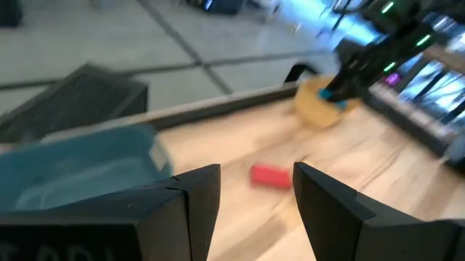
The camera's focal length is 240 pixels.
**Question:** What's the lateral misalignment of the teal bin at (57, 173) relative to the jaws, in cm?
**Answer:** left: 21.2

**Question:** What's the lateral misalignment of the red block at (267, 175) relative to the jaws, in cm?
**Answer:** right: 3.7

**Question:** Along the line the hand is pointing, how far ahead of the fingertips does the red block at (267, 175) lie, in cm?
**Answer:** 21.1

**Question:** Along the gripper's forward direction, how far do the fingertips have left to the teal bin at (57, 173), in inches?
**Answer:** 5.3

